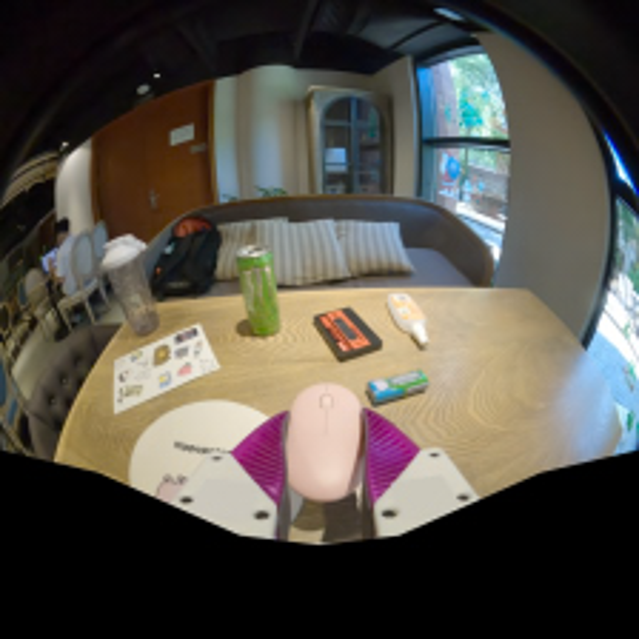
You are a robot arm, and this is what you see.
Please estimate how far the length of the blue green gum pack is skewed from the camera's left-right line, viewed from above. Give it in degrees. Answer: 11
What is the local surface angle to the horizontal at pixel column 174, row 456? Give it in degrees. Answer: 1
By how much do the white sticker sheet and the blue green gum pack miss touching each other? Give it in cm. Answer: 23
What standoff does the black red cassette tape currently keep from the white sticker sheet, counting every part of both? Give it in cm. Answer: 18
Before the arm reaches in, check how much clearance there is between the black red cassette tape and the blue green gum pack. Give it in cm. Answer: 7
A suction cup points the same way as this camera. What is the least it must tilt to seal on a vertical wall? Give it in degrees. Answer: 35
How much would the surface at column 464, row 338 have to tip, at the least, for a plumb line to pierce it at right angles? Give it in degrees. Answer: 0
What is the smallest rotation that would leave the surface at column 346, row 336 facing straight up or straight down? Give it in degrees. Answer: 0
